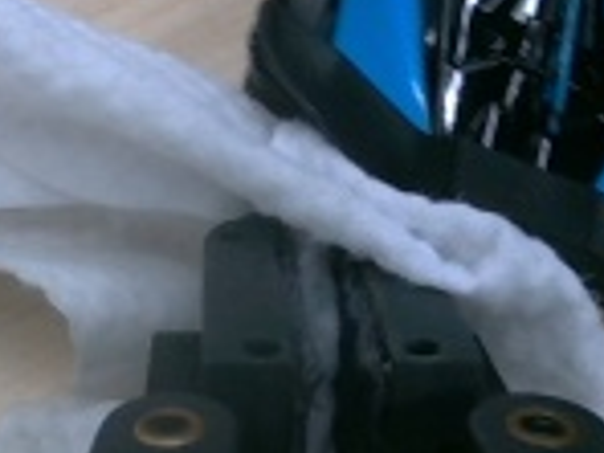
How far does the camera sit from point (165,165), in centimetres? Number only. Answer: 9.5
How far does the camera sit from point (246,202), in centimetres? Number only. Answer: 9.4
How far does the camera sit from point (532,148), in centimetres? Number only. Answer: 10.6
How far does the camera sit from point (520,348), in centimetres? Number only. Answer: 8.7
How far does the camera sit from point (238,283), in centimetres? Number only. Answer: 8.2
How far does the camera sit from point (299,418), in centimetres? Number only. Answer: 7.5
